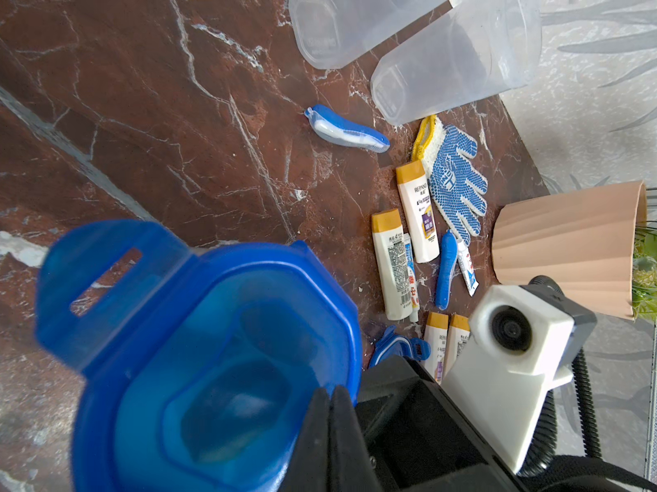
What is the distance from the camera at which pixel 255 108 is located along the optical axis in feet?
0.749

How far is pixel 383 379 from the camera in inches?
6.04

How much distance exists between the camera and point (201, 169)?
20.5 centimetres

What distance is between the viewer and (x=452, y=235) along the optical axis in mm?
408

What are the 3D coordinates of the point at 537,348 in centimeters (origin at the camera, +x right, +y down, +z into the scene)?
(9.2, 4.2, 12.2)

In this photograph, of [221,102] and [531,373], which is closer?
[531,373]

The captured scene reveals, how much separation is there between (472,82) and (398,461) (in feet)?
0.902

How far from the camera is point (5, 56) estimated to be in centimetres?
14.4

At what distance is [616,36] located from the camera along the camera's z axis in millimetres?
416

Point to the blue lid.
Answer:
[201,361]

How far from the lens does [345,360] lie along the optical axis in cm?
10.7

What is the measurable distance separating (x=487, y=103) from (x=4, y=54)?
588 millimetres

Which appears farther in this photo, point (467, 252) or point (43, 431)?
point (467, 252)

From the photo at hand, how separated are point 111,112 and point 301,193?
0.145 metres

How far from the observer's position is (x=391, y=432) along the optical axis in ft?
0.551

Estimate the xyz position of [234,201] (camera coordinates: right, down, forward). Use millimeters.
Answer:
(-75, -33, 221)

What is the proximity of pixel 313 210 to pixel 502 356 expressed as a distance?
0.610ft

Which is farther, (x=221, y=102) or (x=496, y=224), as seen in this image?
(x=496, y=224)
